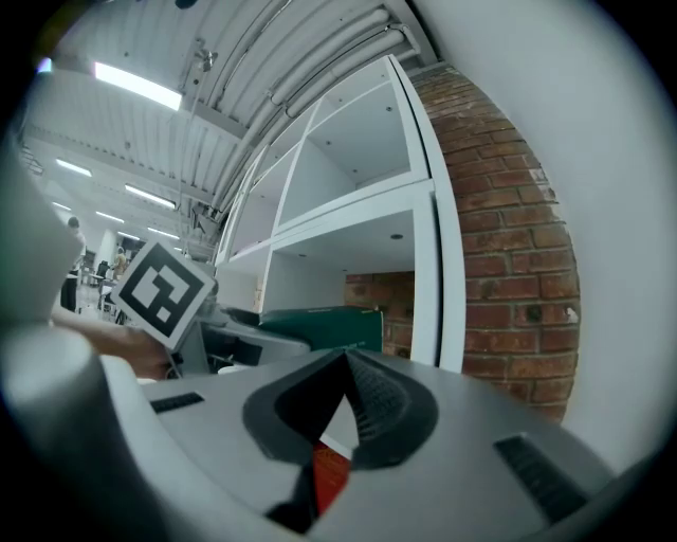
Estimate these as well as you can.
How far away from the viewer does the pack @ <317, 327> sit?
I'd estimate 7 inches.
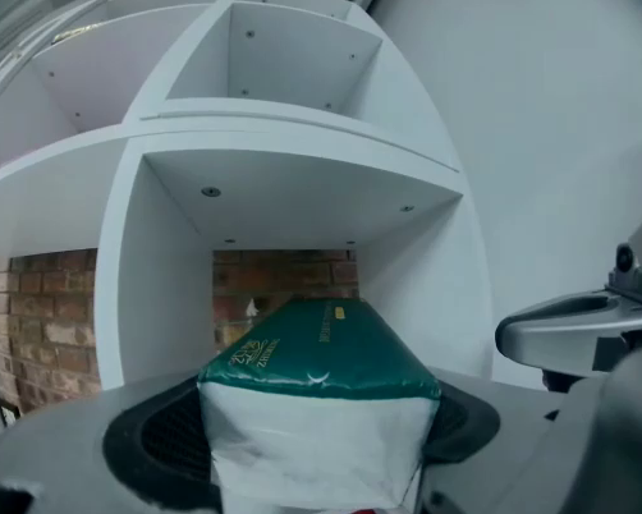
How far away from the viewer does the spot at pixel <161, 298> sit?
I'd estimate 4 inches.
